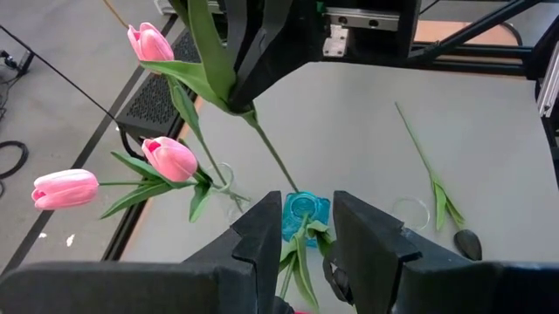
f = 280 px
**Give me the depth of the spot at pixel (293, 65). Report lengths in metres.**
0.202 metres.

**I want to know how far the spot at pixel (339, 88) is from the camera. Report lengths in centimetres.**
63.6 centimetres.

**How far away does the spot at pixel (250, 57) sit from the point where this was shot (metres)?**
0.177 metres.

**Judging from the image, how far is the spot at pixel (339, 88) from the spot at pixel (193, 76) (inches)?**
20.3 inches.

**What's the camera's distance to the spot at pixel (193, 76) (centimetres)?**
16.7 centimetres.

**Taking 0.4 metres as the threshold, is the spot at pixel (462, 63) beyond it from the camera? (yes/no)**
Yes.

